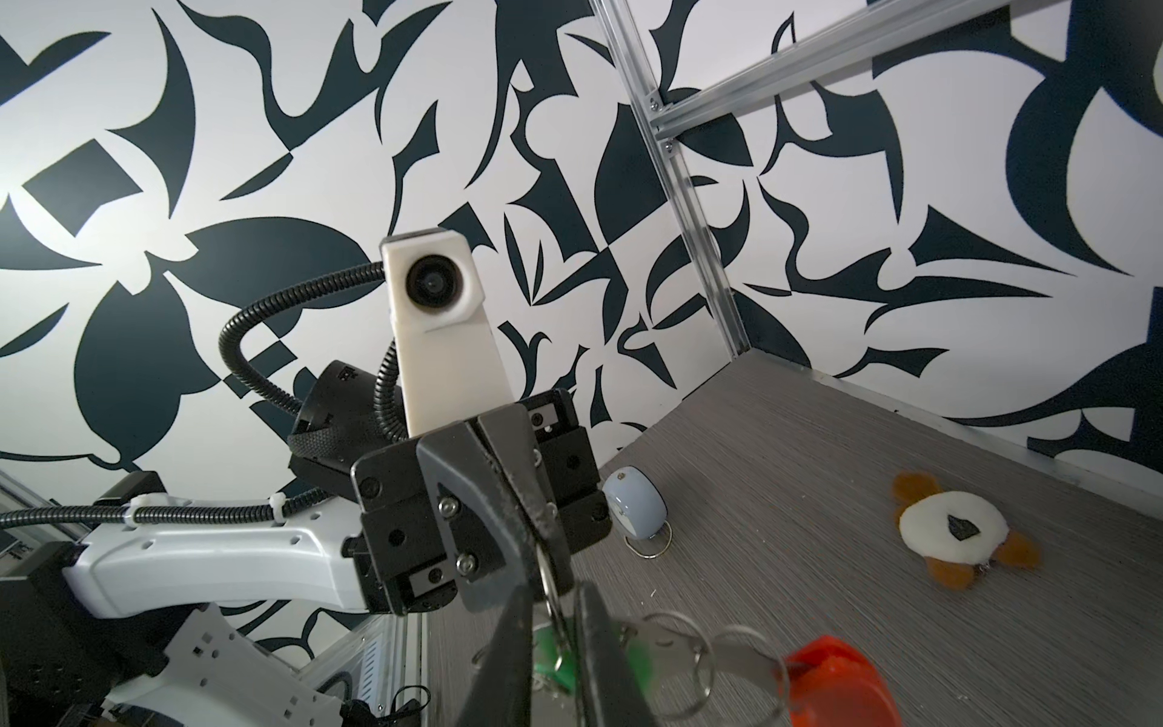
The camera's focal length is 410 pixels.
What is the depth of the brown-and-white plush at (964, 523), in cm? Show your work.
True span ≈ 7.6 cm
Edges: (927, 564), (986, 500)
Apparent span = √((986 − 927)² + (564 − 500)²) = 87 px
Distance from the camera = focal length × true span ÷ apparent span = 410 × 7.6 ÷ 87 = 35.8 cm
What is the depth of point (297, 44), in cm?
50.4
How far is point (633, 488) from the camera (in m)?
0.52
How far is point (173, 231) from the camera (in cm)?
51.9
